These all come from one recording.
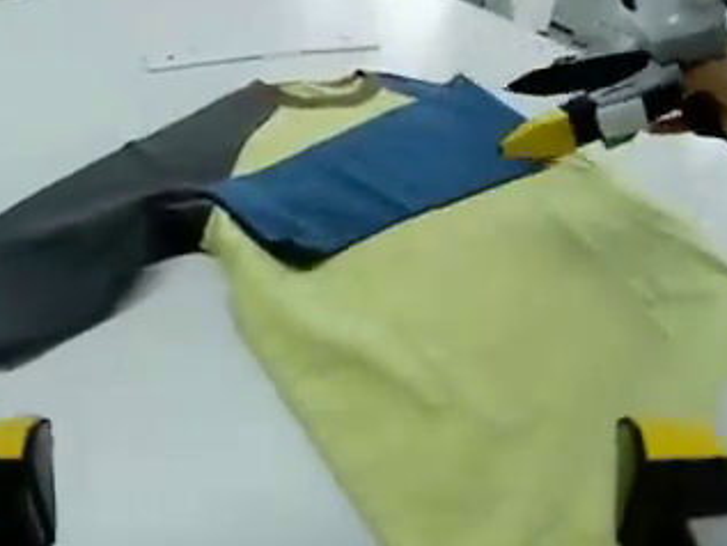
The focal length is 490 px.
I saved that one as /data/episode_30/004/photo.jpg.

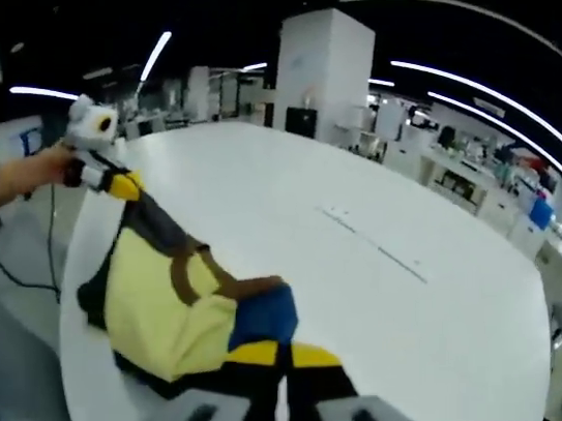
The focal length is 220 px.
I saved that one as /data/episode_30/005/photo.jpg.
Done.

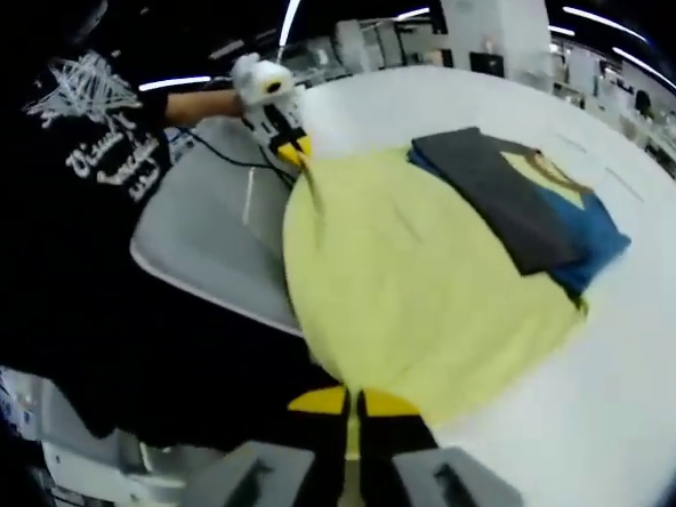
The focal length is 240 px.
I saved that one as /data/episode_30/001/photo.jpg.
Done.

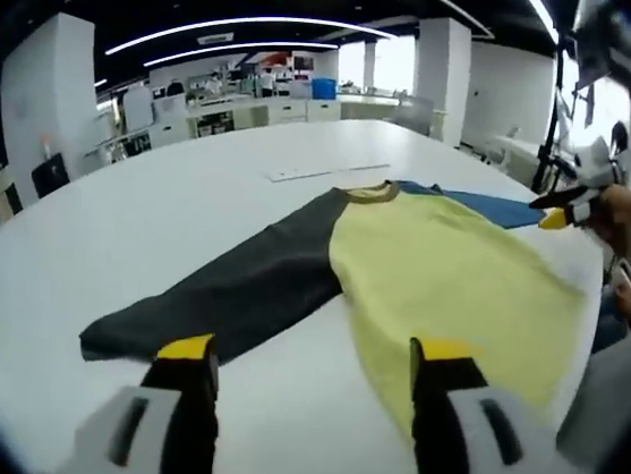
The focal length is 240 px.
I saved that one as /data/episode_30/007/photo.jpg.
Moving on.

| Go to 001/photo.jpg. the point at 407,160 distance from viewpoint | 0.32 m |
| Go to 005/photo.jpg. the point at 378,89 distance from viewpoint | 4.91 m |
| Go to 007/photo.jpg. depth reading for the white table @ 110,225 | 0.35 m |
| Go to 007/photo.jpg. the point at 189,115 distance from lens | 1.83 m |
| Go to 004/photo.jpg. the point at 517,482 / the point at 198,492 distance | 0.13 m |
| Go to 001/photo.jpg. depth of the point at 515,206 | 0.21 m |
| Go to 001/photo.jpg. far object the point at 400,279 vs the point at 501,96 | the point at 501,96 |
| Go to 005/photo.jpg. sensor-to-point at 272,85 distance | 3.30 m |
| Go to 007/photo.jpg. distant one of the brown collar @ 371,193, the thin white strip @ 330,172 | the thin white strip |
